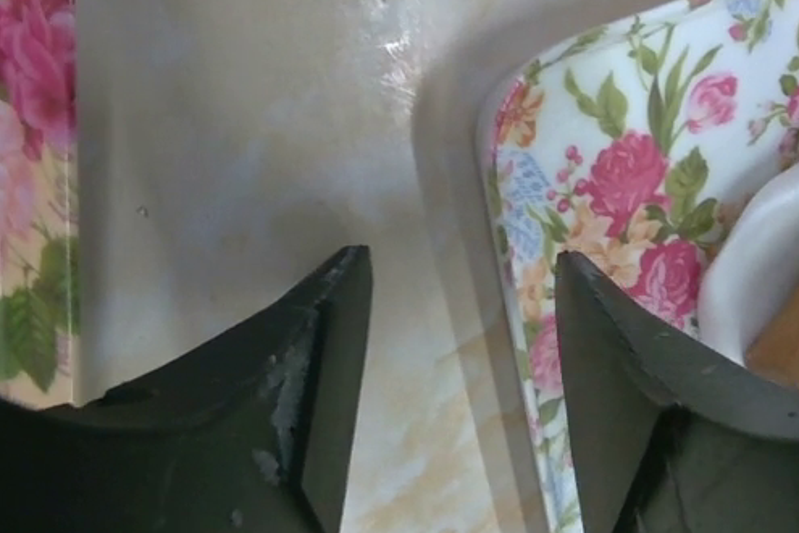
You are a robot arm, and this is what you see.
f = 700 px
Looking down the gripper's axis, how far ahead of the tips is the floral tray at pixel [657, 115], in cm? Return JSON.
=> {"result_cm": 4.8}
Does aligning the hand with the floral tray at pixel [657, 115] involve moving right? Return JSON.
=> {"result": true}
